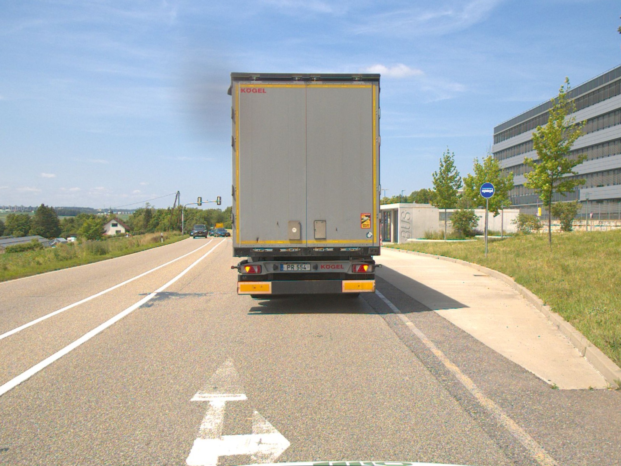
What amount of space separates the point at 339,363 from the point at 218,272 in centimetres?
1418

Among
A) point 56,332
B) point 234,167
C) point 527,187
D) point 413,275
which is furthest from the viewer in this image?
point 527,187

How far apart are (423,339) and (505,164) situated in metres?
28.6

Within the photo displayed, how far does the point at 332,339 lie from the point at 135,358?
2.57 meters

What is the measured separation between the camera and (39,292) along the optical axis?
15431 mm

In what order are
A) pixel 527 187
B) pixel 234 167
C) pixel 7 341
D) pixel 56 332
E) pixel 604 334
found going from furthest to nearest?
pixel 527 187
pixel 234 167
pixel 56 332
pixel 7 341
pixel 604 334

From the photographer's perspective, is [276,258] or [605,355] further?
[276,258]

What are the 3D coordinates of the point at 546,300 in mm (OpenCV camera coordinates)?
(4303, 1178, 11323)

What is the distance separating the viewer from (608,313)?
28.9ft

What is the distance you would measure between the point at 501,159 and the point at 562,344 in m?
28.2

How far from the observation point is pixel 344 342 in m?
8.22

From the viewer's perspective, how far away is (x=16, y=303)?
13326 millimetres

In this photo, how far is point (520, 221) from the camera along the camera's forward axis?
5759cm

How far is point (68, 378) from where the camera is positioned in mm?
6471

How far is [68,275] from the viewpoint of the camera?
69.8ft

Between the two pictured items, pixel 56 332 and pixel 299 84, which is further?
pixel 299 84

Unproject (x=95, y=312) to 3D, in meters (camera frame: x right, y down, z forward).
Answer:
(-3.88, 1.36, 11.42)

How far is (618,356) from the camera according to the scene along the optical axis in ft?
21.6

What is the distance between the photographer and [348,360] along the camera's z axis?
7171mm

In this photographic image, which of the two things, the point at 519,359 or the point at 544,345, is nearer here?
the point at 519,359

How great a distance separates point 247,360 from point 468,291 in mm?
8676

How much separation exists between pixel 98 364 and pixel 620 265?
1249cm

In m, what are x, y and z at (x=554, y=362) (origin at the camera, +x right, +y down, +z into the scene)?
(2.76, 1.40, 7.01)
